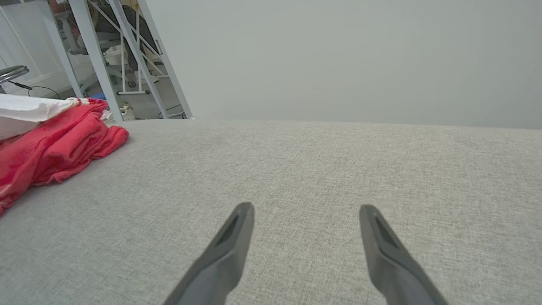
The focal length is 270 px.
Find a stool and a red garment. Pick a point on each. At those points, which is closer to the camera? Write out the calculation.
Stool: pixel (5, 77), depth ≈ 121.7 cm
Red garment: pixel (38, 159), depth ≈ 30.0 cm
Compare the depths: 30.0 < 121.7
Answer: red garment
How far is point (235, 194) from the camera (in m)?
0.237
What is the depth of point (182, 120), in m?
0.452
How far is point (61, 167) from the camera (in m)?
0.320
